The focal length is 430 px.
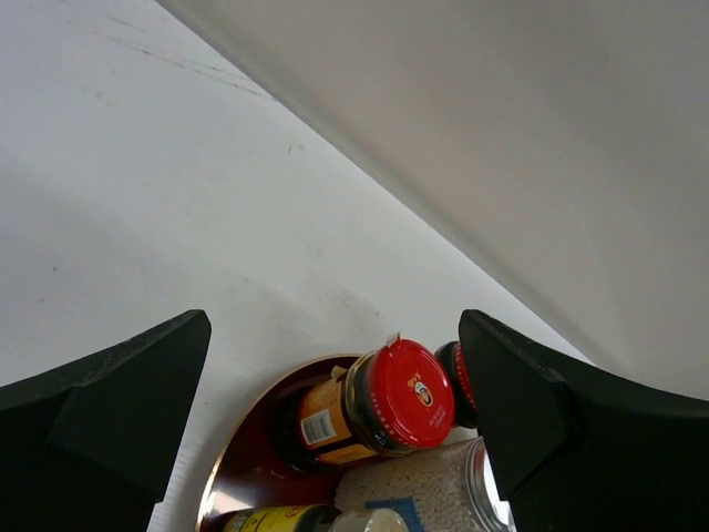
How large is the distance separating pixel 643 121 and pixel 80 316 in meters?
0.595

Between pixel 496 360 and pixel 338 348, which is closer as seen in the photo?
pixel 496 360

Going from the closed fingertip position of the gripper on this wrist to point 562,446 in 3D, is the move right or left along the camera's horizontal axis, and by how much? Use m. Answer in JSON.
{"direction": "right", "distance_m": 0.045}

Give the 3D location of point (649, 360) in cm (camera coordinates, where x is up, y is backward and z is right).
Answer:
(-15.7, -75.7, 53.7)

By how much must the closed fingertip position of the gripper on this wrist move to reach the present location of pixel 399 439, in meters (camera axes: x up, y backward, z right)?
(-0.078, -0.094, 0.035)

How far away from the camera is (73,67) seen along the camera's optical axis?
380mm

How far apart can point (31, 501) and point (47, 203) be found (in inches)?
12.24

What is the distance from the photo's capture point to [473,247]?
2.200ft

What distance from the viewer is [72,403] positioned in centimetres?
7.8

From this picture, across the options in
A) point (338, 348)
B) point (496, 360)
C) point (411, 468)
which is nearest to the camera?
point (496, 360)

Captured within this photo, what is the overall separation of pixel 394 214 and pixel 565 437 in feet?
1.696

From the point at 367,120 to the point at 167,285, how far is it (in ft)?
1.177

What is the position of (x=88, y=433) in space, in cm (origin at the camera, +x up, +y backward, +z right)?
(-3.1, -8.2, -5.0)

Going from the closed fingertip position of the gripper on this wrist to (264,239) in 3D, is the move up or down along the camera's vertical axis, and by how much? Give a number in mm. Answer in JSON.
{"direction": "up", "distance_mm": 48}

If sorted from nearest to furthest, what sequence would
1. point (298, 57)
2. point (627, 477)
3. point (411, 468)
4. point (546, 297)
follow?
point (627, 477)
point (411, 468)
point (298, 57)
point (546, 297)

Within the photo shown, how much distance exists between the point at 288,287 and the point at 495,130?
335 mm

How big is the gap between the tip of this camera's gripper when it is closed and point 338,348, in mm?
276

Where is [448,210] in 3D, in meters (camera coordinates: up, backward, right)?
(0.093, -0.642, 0.151)

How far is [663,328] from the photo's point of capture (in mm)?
697

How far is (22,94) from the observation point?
34.1 centimetres

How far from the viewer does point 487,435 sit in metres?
0.123

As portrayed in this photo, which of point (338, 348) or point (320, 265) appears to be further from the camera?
point (320, 265)

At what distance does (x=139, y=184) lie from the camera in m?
0.368

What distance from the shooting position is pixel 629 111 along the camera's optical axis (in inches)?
19.15

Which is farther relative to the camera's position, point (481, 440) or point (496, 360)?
point (481, 440)

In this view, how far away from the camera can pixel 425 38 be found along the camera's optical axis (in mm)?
487

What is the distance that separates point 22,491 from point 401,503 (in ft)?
0.871
